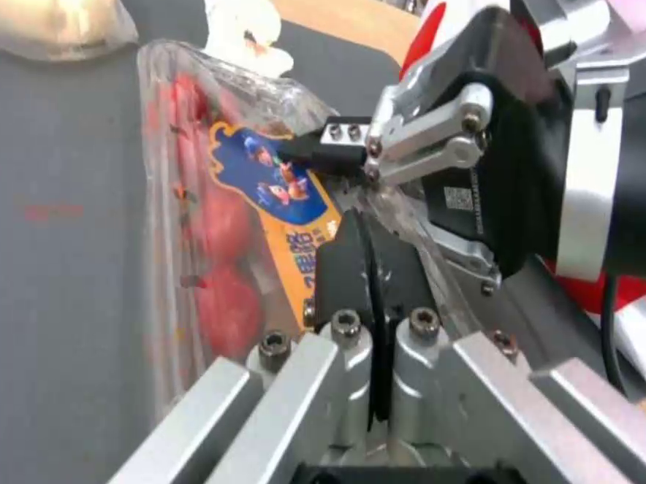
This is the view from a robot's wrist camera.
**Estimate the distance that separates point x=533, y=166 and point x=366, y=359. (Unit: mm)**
70 mm

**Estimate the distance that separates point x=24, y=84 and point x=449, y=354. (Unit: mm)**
228 mm

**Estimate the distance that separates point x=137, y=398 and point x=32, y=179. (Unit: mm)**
94 mm

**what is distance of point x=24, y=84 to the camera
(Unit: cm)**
18.7 cm

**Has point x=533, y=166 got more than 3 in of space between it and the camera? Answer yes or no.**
yes

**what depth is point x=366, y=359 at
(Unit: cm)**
9.0 cm

